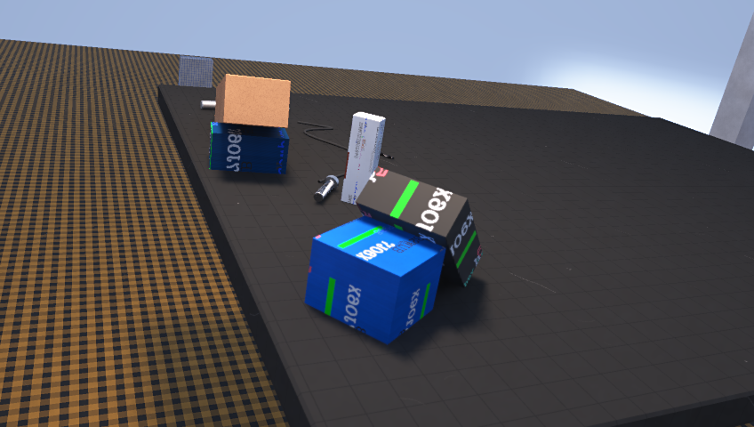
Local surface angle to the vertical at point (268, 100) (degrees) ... 16°
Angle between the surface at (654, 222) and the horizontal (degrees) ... 0°
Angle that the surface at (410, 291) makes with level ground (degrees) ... 90°
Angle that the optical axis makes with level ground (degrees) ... 22°
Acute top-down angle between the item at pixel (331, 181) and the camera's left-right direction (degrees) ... 79°
